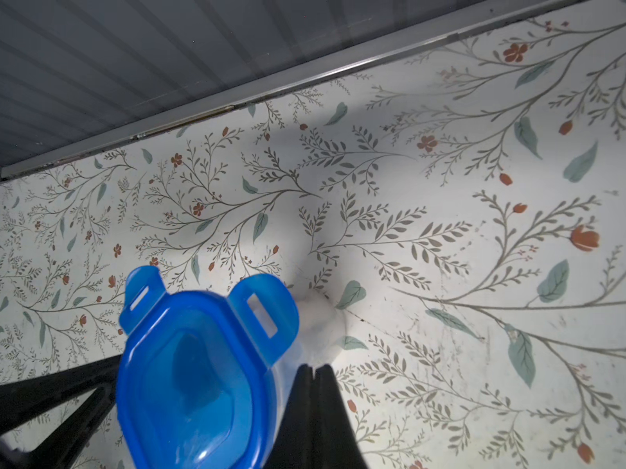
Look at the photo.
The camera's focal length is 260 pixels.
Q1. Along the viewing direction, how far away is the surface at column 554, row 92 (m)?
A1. 0.200 m.

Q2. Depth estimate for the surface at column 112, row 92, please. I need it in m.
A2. 0.355 m.

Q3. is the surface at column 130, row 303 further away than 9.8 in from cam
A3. No.

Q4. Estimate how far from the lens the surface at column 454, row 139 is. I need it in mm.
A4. 224 mm.

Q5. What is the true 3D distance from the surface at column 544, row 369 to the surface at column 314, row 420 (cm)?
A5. 20.7 cm.

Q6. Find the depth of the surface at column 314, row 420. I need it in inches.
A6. 2.7 in.

